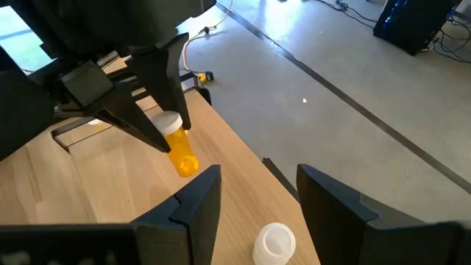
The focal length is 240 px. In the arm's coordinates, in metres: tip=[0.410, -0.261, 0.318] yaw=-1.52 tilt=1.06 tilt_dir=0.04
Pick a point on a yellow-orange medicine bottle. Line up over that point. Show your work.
Yellow-orange medicine bottle: at (167, 120)
Going straight down, the gripper lands at: (246, 260)
Error right in the image ≈ -0.072 m
Error up in the image ≈ 0.083 m
Image right, in the arm's axes = (cos(yaw), sin(yaw)) = (cos(-1.52), sin(-1.52)) = (0.051, -0.999)
Image up, in the arm's axes = (-sin(yaw), cos(yaw)) = (0.999, 0.051)
Move = error right · image right + error up · image up = -0.072 · (0.051, -0.999) + 0.083 · (0.999, 0.051) = (0.079, 0.076) m
New position = tip + move = (0.410, -0.261) + (0.079, 0.076) = (0.489, -0.185) m
Length of the move = √(0.079² + 0.076²) = 0.110 m
Already lined up (within 0.02 m)? 0.110 ≥ 0.02, so no
